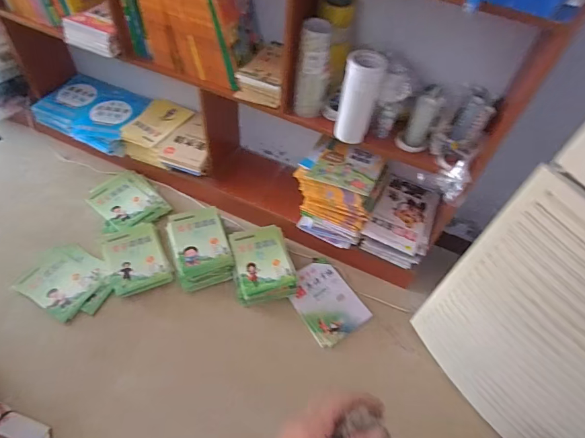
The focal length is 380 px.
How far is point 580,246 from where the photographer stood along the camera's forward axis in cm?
80.6

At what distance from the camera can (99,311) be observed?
1391 mm

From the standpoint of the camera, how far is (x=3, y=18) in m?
1.489

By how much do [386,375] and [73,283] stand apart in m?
1.227

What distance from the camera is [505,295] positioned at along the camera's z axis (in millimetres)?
1022

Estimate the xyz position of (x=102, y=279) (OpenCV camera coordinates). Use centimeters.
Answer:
(-72.0, 23.1, 144.9)

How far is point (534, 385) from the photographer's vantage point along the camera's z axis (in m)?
1.087

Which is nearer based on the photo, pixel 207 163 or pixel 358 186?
pixel 358 186

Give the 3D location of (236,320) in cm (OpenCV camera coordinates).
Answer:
(-21.6, 38.9, 146.9)

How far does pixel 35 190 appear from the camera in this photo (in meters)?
1.833

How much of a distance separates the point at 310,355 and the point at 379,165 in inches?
29.55

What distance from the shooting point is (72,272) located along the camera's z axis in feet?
4.717

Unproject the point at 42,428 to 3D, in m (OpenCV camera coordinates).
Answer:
(-0.764, 0.641, 1.165)

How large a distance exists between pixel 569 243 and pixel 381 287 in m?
0.871

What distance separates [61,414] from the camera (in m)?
1.201

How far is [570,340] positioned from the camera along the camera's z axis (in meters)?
0.930

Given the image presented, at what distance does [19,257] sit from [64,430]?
0.895 meters

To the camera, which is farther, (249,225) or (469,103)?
(249,225)

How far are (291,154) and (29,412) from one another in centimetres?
134.7

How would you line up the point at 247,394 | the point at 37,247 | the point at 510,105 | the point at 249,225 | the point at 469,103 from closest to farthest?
the point at 510,105 → the point at 469,103 → the point at 247,394 → the point at 249,225 → the point at 37,247

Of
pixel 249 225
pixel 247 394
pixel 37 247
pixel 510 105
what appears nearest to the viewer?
pixel 510 105

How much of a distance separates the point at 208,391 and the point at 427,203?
107.8 centimetres

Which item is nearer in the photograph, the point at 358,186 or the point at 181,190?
the point at 358,186
